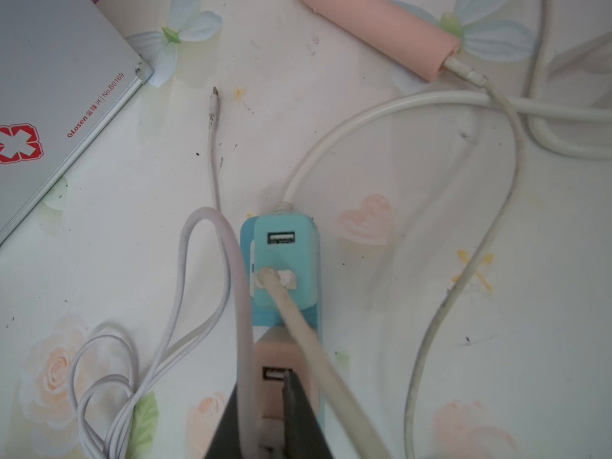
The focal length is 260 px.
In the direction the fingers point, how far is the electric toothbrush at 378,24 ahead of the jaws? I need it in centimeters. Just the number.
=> 16.8
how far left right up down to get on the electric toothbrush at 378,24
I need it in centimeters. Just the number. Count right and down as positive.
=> [+7.7, -12.8]
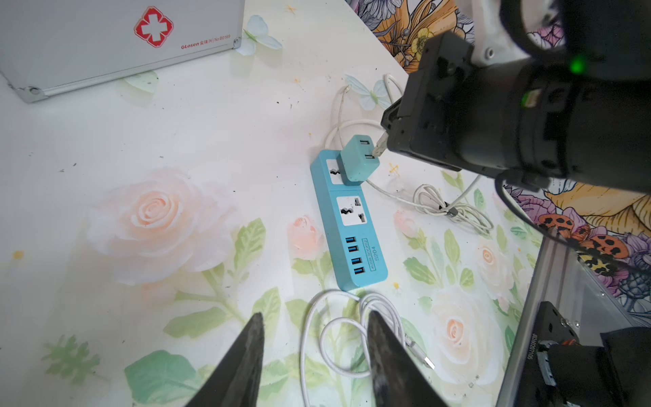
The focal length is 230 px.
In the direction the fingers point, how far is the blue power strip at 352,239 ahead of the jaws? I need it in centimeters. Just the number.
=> 14.9
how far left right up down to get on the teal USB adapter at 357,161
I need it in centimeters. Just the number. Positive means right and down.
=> [+4.4, -0.5]
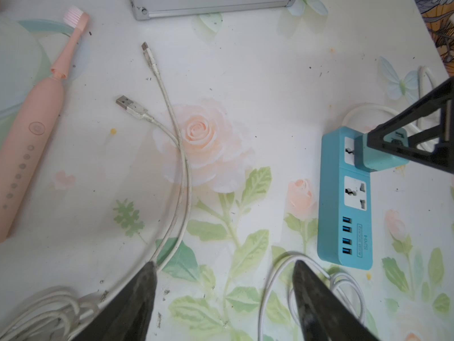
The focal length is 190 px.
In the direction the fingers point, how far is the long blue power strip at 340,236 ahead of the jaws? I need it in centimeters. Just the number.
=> 9.5
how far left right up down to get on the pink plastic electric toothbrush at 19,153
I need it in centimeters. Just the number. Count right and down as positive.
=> [-17.3, -2.4]
